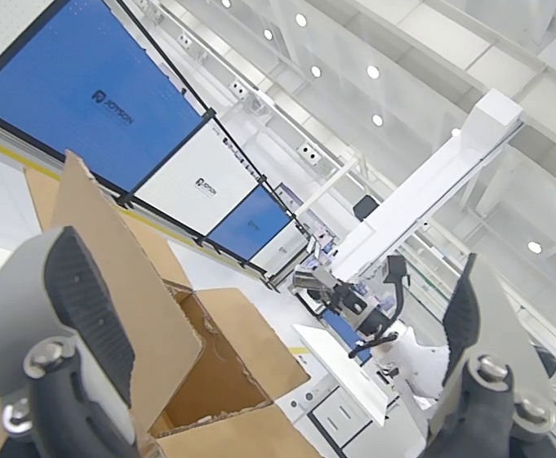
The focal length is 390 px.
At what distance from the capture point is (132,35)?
102.36 inches

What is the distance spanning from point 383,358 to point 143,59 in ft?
9.093

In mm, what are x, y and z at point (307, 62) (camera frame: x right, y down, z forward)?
(545, -3078, 7255)

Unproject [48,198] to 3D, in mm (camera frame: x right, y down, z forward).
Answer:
(-278, -37, 465)

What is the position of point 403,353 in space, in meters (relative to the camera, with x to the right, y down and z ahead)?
(0.195, 0.194, 0.599)

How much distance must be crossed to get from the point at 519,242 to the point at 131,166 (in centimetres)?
615.3

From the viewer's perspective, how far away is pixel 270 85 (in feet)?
23.935

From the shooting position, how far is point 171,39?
6954 millimetres

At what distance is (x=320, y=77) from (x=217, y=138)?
4252 mm

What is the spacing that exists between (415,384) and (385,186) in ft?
22.146

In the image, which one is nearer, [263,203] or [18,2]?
[18,2]

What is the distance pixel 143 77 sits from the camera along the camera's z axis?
2.826 metres

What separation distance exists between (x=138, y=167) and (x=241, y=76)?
4.279m

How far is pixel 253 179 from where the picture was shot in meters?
4.621

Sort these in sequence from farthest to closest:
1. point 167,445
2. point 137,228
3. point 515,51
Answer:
1. point 515,51
2. point 137,228
3. point 167,445

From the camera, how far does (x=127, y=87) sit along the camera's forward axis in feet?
9.207

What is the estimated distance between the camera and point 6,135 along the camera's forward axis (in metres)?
2.558

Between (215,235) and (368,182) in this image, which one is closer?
(215,235)

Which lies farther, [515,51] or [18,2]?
[515,51]

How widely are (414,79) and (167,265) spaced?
236.61 inches

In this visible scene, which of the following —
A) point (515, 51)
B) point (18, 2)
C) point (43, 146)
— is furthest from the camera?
point (515, 51)

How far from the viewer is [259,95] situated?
23.035ft

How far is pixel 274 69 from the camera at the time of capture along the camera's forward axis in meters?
7.394
